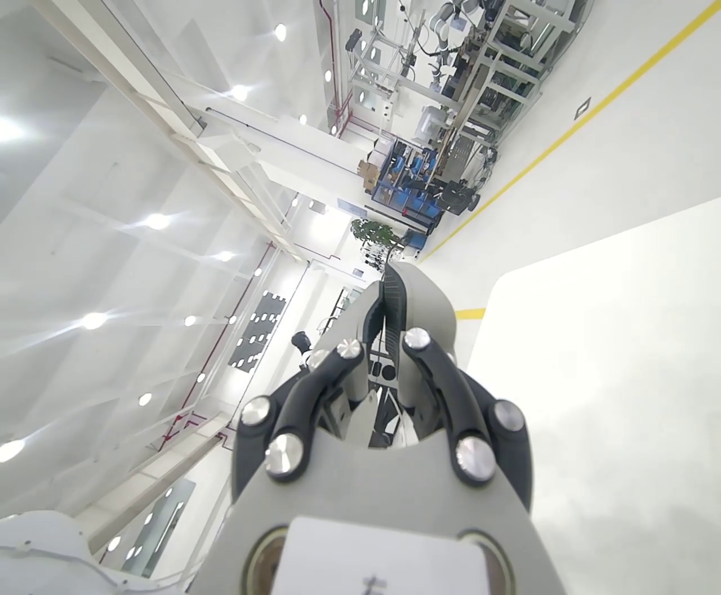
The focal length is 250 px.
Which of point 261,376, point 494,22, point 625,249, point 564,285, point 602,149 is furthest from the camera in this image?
point 261,376

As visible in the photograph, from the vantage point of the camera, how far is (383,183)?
15.591 ft

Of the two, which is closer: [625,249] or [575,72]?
[625,249]

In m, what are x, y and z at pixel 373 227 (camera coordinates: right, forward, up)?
(-0.191, 5.775, 1.157)

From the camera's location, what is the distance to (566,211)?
5.199 ft

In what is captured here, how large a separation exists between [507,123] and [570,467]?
4276 mm

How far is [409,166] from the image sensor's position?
4.54 metres

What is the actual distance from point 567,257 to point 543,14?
11.883ft

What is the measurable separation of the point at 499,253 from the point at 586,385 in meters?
2.11

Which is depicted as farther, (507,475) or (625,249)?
(625,249)

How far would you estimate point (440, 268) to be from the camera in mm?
3908

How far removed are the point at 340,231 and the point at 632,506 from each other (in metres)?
7.15

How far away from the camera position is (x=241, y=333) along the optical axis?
686.7 cm

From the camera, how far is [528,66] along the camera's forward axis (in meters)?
2.96

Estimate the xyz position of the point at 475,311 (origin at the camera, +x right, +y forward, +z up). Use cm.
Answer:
(83.9, 224.4, -29.4)

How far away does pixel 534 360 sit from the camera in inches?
16.49

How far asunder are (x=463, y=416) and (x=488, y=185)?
3746 mm

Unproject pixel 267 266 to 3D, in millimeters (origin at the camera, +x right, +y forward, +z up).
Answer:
(-3300, 7187, 351)

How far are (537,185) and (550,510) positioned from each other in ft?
7.67

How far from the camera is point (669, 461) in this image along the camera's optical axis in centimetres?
22.0

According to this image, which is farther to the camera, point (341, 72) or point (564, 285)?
point (341, 72)

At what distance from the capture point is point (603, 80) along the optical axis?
1786 mm

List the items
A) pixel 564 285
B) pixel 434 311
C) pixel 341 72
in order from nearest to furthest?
pixel 434 311 → pixel 564 285 → pixel 341 72
